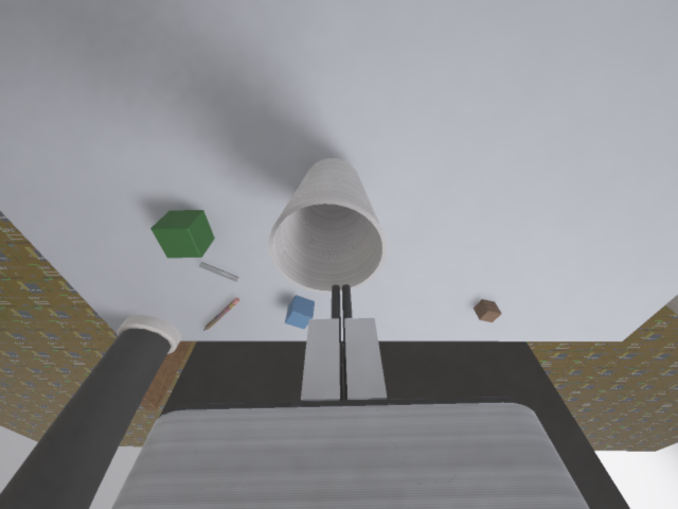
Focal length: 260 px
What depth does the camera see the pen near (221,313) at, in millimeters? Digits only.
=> 396
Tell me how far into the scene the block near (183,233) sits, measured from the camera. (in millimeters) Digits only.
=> 265
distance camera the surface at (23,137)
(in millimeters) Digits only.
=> 245
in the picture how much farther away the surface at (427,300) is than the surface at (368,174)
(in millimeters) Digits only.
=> 119
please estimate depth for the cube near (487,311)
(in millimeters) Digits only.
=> 363
